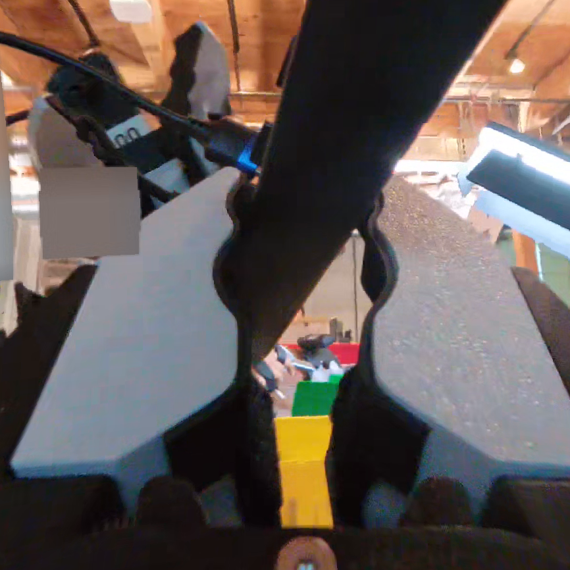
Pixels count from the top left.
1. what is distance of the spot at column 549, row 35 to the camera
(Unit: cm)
422.3
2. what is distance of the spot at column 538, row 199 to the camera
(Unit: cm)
80.2
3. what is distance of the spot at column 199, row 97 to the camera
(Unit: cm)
23.3
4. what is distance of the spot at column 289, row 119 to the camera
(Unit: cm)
8.2
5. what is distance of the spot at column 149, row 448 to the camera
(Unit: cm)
6.9
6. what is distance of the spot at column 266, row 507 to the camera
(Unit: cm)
12.7
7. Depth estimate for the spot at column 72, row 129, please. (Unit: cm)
21.1
